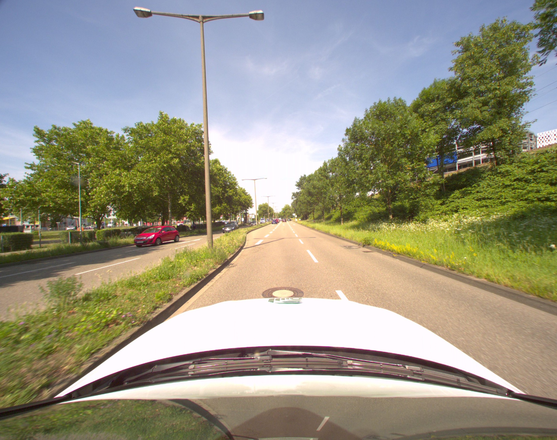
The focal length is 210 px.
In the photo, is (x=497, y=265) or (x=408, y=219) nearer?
(x=497, y=265)

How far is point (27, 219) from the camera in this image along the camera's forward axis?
77138 mm

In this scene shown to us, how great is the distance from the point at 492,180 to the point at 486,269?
14.1m

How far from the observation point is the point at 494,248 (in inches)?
238

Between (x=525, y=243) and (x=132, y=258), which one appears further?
(x=132, y=258)

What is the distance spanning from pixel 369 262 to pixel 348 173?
1329 cm

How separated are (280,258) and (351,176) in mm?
10884

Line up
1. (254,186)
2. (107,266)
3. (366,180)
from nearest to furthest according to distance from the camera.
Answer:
1. (107,266)
2. (366,180)
3. (254,186)

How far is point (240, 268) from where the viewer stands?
6.52 metres

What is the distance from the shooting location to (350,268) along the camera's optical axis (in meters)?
6.48

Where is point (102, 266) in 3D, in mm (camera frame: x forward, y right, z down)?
(8101, -6990, 1837)

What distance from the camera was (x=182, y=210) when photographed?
4183 centimetres

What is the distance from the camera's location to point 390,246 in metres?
8.63

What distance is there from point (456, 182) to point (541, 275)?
1697 centimetres

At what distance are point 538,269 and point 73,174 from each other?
116 ft

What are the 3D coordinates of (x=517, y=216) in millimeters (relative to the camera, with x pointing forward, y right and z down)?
(9477, 10670, -84)

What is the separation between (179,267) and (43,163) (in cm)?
3071

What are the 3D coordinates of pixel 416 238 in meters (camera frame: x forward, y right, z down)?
(9.03, 5.80, 0.85)

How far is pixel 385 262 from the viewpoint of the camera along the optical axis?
710 cm

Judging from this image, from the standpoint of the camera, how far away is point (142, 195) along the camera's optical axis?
26378mm

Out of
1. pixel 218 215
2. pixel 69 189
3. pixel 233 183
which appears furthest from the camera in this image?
pixel 218 215

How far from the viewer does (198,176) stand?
27.1 meters

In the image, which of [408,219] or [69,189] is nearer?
[408,219]
